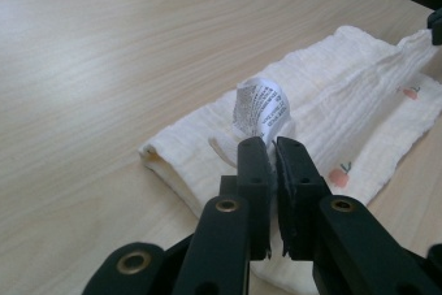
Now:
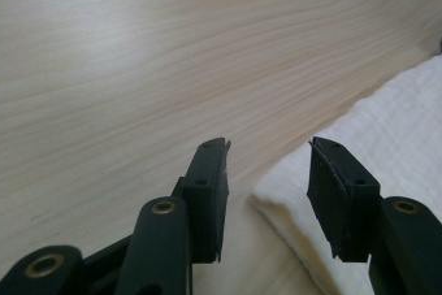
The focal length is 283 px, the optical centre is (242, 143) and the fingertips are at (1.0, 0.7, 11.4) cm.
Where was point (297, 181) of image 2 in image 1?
[181, 140]
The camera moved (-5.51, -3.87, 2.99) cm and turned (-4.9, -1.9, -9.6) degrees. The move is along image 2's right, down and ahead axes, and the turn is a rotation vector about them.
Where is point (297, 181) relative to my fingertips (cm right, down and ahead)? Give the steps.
Match in image 1: (181, 140)
Lens distortion: small
Corrected for the turn = (181, 140) rotated by (4.9, 1.9, 9.6) degrees = (194, 107)
Parallax in x = 194 − 297 = -103 px
Pixels from centre = 194 − 242 = -48 px
Depth = (focal length × move right − pixels from centre × move ahead) ÷ parallax = (283 × (-5.51) − (-48) × 2.99) ÷ (-103) = (-1559.33 − (-143.52)) ÷ (-103) = -1415.81 ÷ (-103) = 13.7 cm
Right of the camera = (x − centre x) × depth ÷ focal length = (297 − 242) × 13.7 ÷ 283 = 2.7 cm
Down from the camera = (y − centre y) × depth ÷ focal length = (181 − 143) × 13.7 ÷ 283 = 1.8 cm
From the fingertips = (right, down, depth) − fingertips = (2.7, 1.8, 13.7) − (1.0, 0.7, 11.4) = (1.7, 1.1, 2.3) cm
Between the fingers? no
